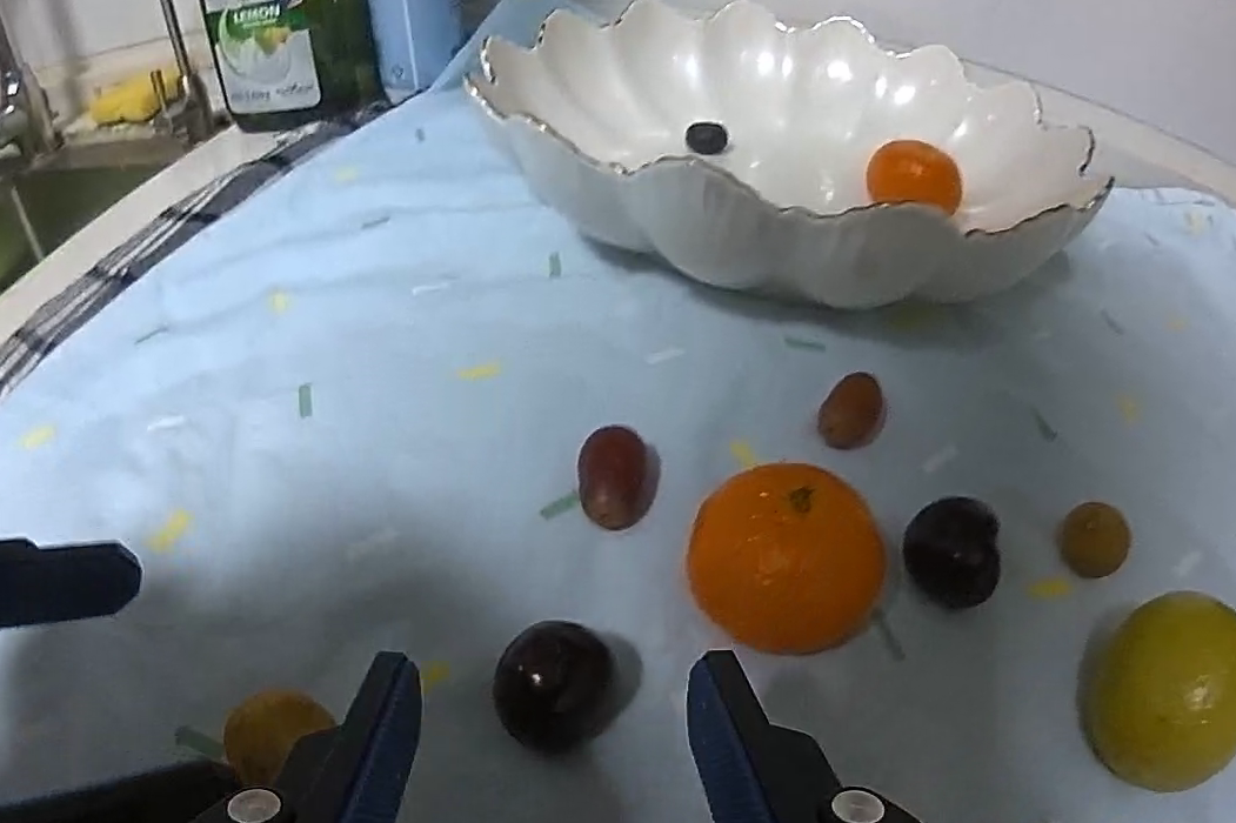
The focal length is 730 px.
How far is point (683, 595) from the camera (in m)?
0.178
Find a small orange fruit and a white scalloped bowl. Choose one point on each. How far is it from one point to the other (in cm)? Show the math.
Small orange fruit: at (788, 557), depth ≈ 15.0 cm
White scalloped bowl: at (592, 106), depth ≈ 35.0 cm
Gap across the image ≈ 21.5 cm
Depth gap = 35.0 - 15.0 = 20.0 cm
Total distance = sqrt(gap across the image^2 + depth gap^2) = sqrt(21.5^2 + 20.0^2) = 29.4 cm
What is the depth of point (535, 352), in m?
0.246
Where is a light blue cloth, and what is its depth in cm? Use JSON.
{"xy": [331, 425], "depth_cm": 22.5}
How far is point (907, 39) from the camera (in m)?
0.353
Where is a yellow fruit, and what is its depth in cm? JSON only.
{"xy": [265, 728], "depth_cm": 13.9}
